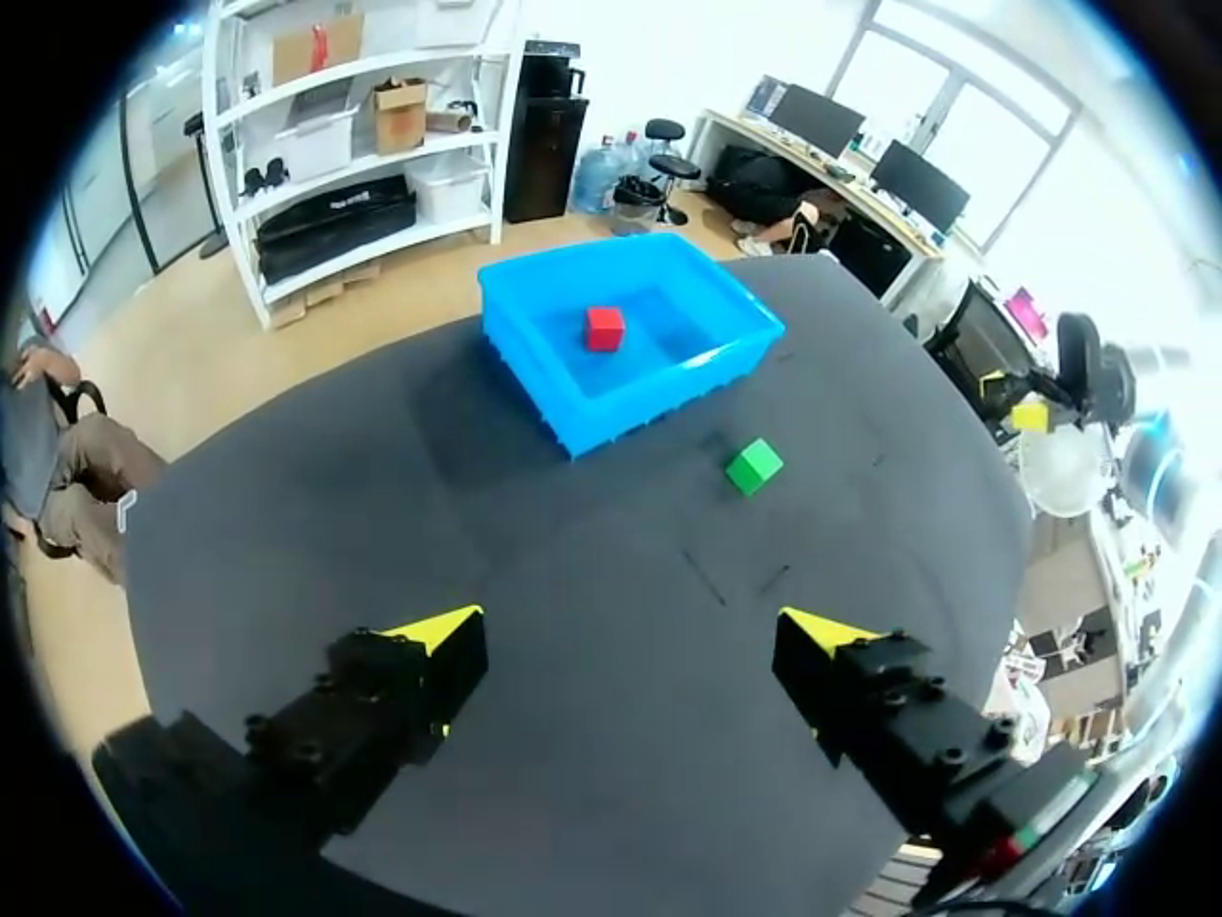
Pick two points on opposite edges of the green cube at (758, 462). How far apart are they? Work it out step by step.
Actual size ~ 3.9 cm
Endpoints: (736, 482), (772, 451)
Size in the image = sqrt((772 - 736)**2 + (482 - 451)**2) = 48 px
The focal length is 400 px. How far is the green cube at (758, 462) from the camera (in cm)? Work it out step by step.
Depth = focal length * actual size / size in the image = 400 * 3.9 / 48 = 32.5 cm
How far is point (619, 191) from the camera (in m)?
1.614
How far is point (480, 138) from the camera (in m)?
1.050
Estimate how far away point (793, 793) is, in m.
0.202
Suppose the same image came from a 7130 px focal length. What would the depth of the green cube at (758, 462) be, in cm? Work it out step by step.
Depth = focal length * actual size / size in the image = 7130 * 3.9 / 48 = 579.3 cm
